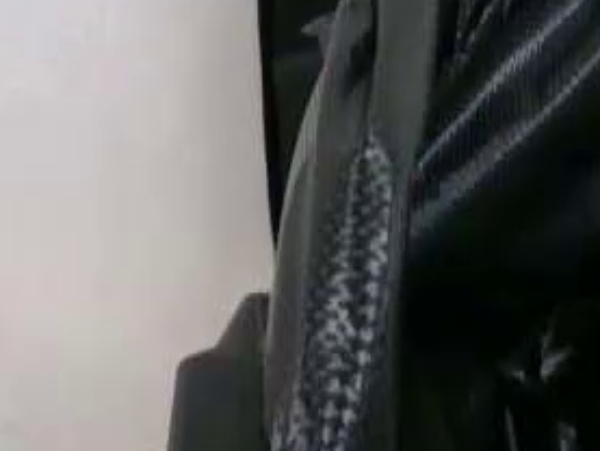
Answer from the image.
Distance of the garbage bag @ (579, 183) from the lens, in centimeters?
15.1
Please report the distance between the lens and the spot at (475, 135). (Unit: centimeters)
13.9
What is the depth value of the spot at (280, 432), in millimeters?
99
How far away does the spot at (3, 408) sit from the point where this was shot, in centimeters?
44.3
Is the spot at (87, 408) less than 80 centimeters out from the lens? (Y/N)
Y
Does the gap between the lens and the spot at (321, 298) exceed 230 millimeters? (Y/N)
N
